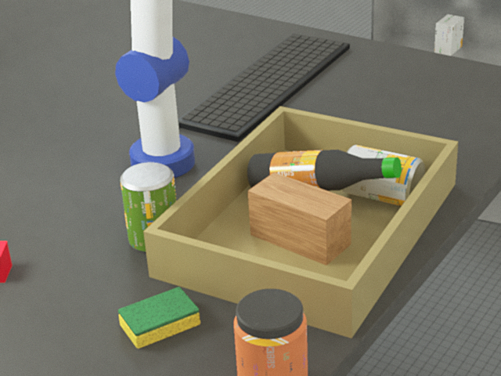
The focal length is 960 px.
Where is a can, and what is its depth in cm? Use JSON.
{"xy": [145, 198], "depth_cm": 131.0}
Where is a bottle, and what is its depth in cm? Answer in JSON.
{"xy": [322, 168], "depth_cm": 137.3}
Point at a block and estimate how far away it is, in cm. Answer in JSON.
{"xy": [300, 218], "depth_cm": 130.2}
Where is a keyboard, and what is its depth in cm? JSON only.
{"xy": [262, 87], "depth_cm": 176.9}
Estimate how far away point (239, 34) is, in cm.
203.7
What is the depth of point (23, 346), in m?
1.202
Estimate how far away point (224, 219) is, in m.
1.421
